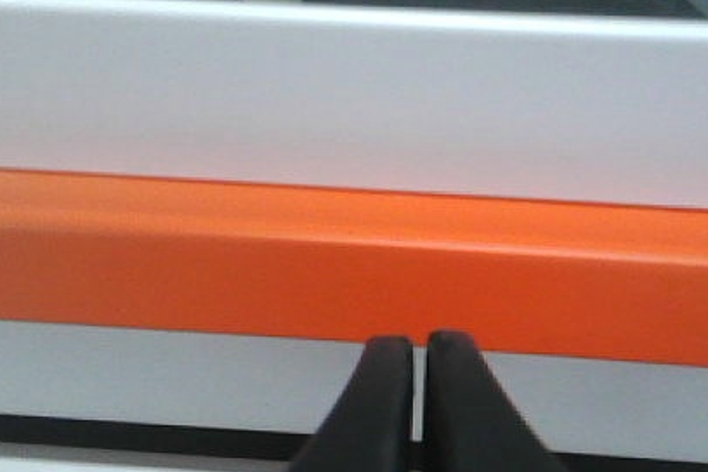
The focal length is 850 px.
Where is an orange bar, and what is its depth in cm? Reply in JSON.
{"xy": [575, 280], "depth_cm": 16.7}
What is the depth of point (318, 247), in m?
0.17
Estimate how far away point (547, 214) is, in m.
0.18
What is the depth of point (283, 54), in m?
0.18
